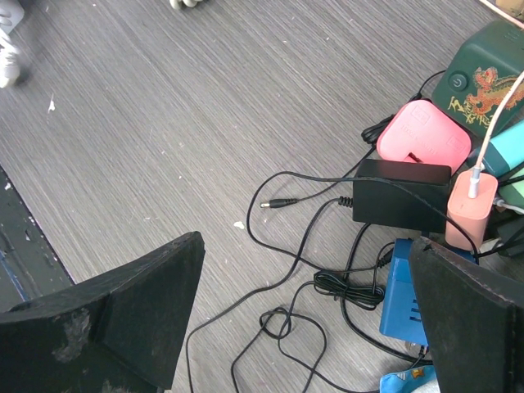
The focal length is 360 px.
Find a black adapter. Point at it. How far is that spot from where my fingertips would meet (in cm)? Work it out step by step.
Where the fingertips would meet: pixel (304, 244), depth ~ 14.9 cm
Black adapter: pixel (384, 206), depth ~ 27.3 cm
Forward = object depth - fingertip depth = 27.3 - 14.9 = 12.4 cm
Right of the fingertips ~ 5.9 cm
Down from the fingertips ~ -1.4 cm
Total distance = sqrt(forward**2 + right**2 + down**2) = sqrt(12.4**2 + 5.9**2 + (-1.4)**2) = 13.8 cm
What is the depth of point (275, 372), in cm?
32.5
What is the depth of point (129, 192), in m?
0.377
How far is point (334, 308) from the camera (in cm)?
31.7
